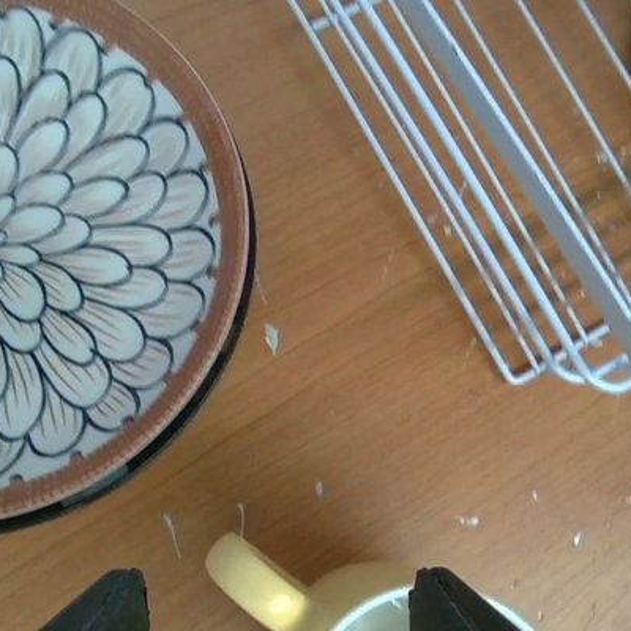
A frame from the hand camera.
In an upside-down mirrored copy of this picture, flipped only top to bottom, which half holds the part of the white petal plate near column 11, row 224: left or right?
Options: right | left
left

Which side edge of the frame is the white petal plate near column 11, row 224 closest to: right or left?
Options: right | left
left

